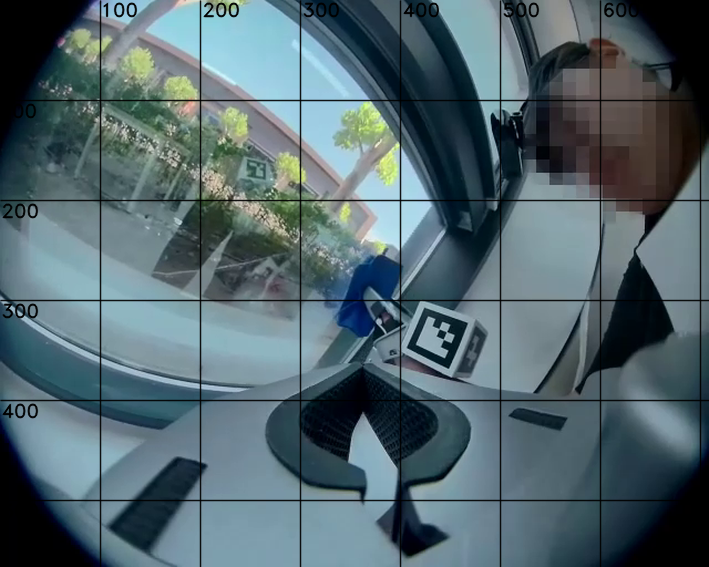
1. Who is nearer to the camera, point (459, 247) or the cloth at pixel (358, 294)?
The cloth at pixel (358, 294)
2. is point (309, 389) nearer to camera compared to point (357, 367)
Yes
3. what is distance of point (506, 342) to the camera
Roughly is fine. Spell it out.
Eleven inches
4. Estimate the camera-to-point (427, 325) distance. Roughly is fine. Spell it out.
Seven inches
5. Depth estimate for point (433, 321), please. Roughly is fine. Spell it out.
Seven inches
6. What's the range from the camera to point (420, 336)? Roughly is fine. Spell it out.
Seven inches
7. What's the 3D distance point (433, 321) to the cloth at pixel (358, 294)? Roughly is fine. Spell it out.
Six inches
